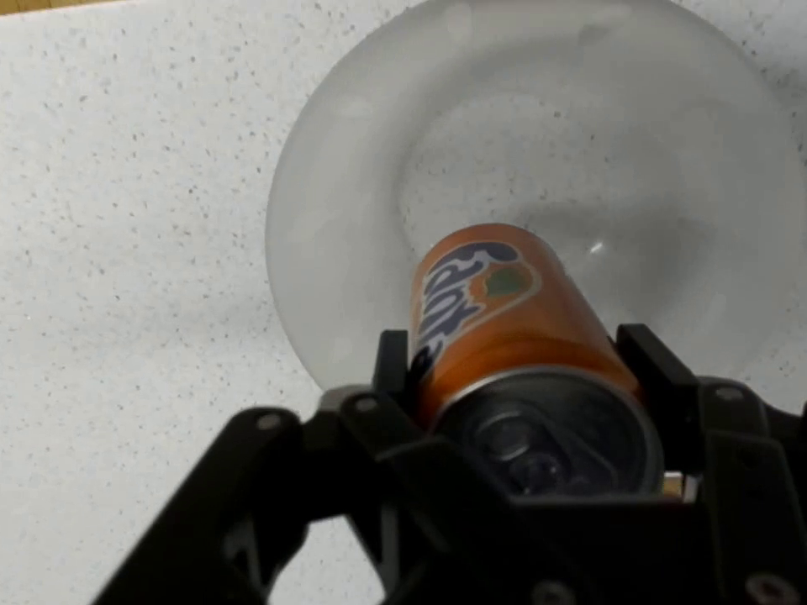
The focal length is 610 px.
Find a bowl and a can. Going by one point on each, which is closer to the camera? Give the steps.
Bowl: at (336, 193), depth ≈ 24.2 cm
Can: at (504, 312), depth ≈ 14.8 cm
Depths: 14.8 < 24.2
Closer: can
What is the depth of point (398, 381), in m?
0.140
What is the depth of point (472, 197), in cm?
31.4
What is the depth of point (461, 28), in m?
0.216
